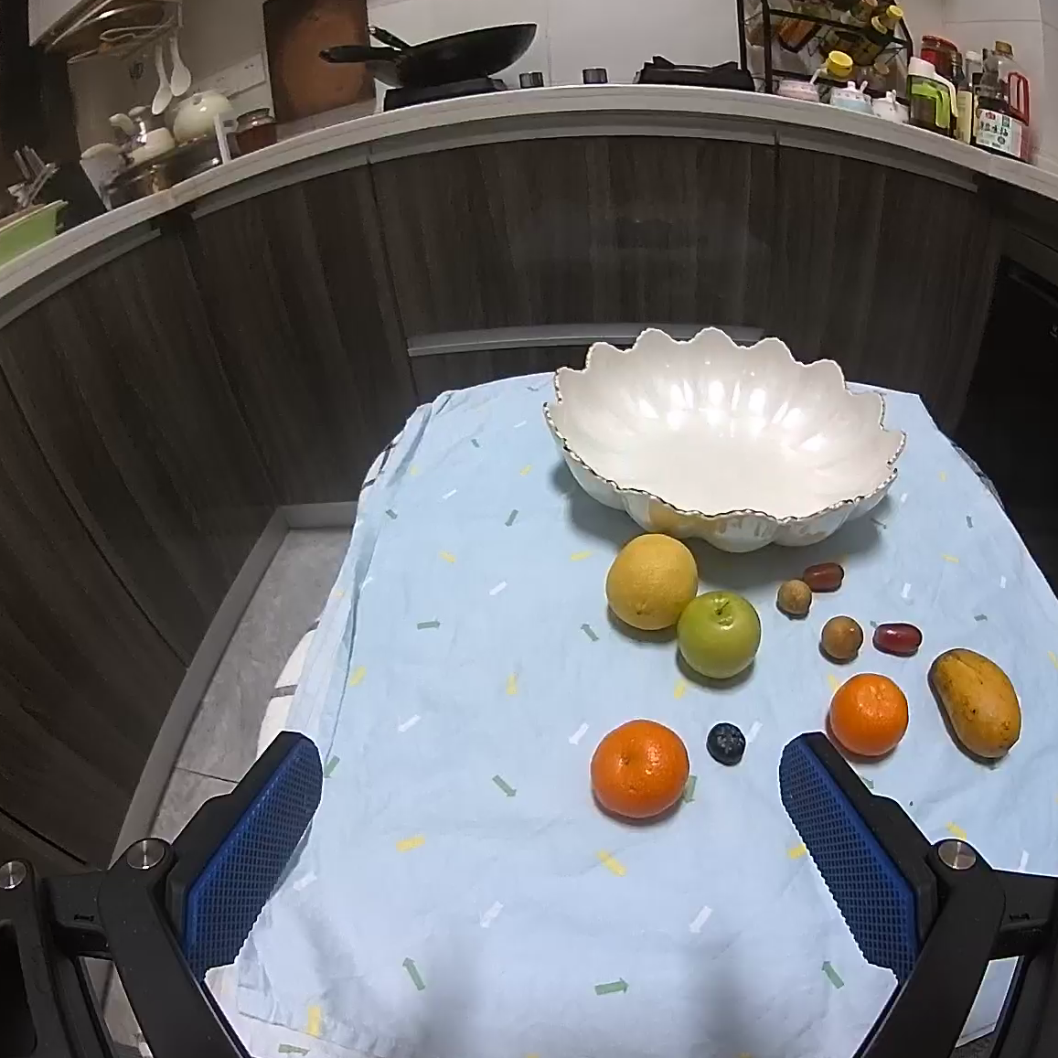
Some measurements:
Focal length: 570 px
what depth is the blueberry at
10.7 inches

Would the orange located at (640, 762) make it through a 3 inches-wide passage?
yes

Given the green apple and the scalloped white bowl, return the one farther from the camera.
the scalloped white bowl

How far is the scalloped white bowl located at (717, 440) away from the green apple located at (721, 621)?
9.5 inches

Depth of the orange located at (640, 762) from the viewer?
9.6 inches

